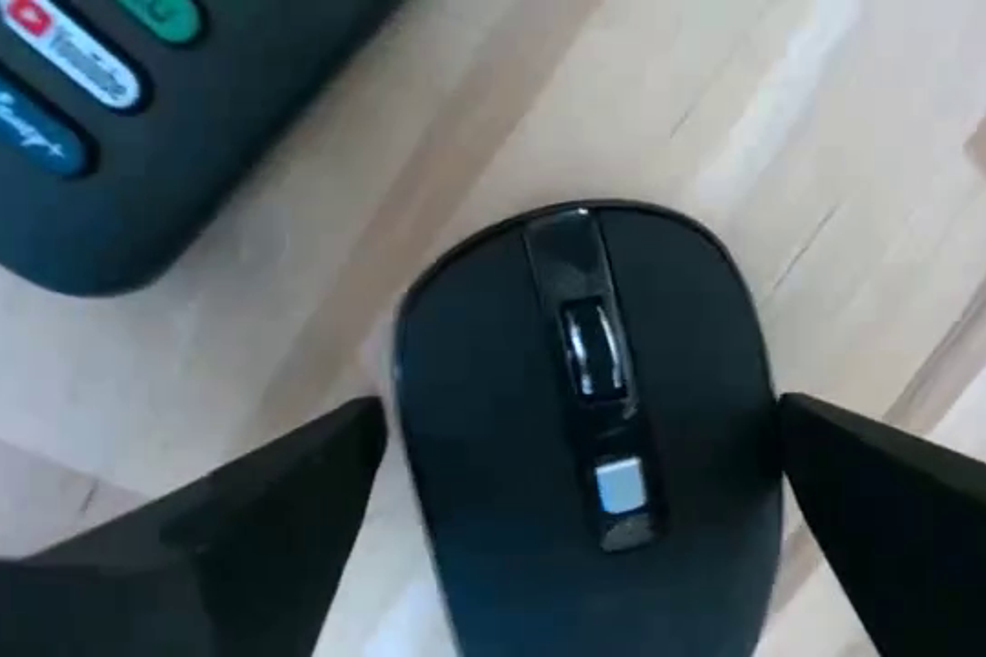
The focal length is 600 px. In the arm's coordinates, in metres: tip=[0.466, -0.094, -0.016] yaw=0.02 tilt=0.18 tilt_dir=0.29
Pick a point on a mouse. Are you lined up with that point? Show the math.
Mouse: at (583, 411)
Spot straight below the gripper: (576, 430)
Error right in the image ≈ -0.004 m
Error up in the image ≈ 0.013 m
Image right, in the arm's axes = (cos(yaw), sin(yaw)) = (cos(0.02), sin(0.02)) = (1.000, 0.020)
Image up, in the arm's axes = (-sin(yaw), cos(yaw)) = (-0.020, 1.000)
Move = error right × image right + error up × image up = -0.004 × (1.000, 0.020) + 0.013 × (-0.020, 1.000) = (-0.004, 0.013) m
Target = tip + move = (0.466, -0.094) + (-0.004, 0.013) = (0.462, -0.081) m
Length of the move = √((-0.004)² + 0.013²) = 0.014 m
Lined up (within 0.02 m)? 0.014 < 0.02, so yes
